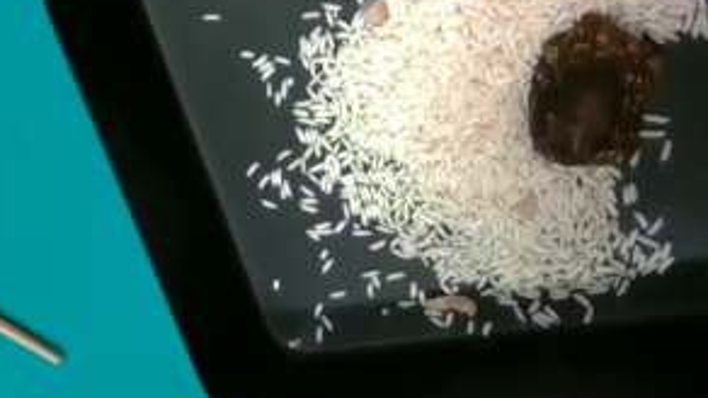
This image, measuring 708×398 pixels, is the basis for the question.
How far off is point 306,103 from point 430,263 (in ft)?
0.229

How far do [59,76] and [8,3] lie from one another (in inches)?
1.32

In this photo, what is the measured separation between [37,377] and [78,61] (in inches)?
7.21

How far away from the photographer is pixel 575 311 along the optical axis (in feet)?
0.902

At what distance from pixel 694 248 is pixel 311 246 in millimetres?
121

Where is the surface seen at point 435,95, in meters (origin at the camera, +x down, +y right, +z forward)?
(-0.032, 0.024, 0.257)

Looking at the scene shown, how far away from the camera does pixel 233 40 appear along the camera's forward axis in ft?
0.876

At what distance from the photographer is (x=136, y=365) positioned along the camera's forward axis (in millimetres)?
336

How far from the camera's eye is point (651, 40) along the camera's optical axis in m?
0.236

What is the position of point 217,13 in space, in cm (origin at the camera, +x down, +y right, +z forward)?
(-6.3, -4.7, 26.5)

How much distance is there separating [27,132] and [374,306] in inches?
6.06

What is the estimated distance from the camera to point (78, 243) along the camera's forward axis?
0.319m

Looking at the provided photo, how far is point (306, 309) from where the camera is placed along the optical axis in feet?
0.992

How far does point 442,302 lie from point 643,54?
103mm

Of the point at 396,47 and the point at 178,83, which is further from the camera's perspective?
the point at 178,83

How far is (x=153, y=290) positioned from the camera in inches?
12.48

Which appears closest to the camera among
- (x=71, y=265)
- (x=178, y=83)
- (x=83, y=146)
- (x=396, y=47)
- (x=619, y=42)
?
(x=619, y=42)

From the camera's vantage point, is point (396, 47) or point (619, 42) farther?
point (396, 47)

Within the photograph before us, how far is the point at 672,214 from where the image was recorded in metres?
0.255

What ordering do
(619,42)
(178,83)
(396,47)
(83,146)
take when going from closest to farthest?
(619,42) < (396,47) < (178,83) < (83,146)

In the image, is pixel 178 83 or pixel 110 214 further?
pixel 110 214

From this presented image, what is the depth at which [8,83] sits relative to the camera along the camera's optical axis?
0.296m

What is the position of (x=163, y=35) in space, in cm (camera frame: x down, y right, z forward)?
(-5.8, -6.7, 27.3)
